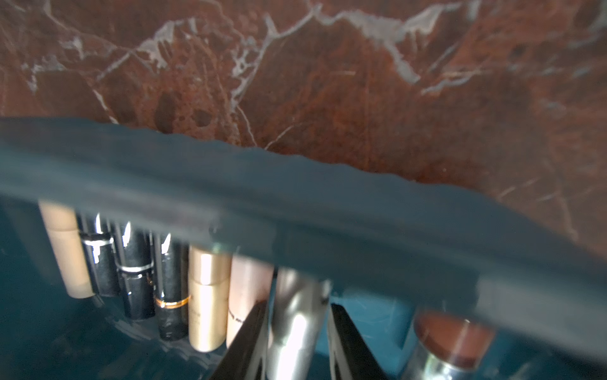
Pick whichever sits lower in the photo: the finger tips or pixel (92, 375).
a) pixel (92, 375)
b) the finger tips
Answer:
a)
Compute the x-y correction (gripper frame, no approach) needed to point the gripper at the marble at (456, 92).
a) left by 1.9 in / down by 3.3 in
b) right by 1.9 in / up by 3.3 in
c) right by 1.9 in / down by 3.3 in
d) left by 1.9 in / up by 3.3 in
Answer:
b)
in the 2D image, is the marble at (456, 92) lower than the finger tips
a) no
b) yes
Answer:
a)
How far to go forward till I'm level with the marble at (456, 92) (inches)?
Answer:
0.4 in.
